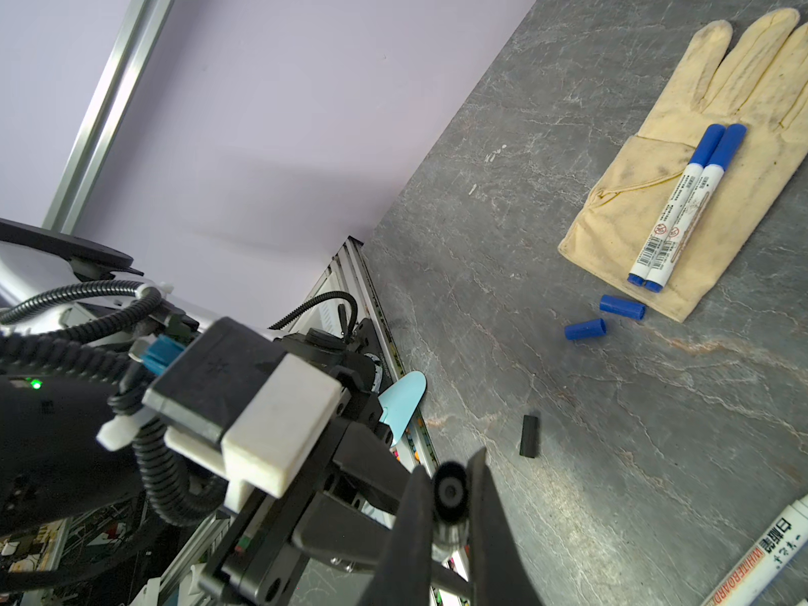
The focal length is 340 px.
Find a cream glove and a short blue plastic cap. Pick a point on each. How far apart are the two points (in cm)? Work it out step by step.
Cream glove: pixel (782, 83), depth ≈ 26.1 cm
Short blue plastic cap: pixel (617, 306), depth ≈ 29.5 cm
Difference in the image plane ≈ 19.7 cm
Depth difference = 29.5 - 26.1 = 3.4 cm
Distance = √(difference in the image plane² + depth difference²) = √(19.7² + 3.4²) = 20.0 cm
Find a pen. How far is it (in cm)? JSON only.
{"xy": [678, 236], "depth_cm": 27.2}
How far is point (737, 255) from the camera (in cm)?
25.8
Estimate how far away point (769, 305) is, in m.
0.237
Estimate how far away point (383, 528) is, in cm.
15.0
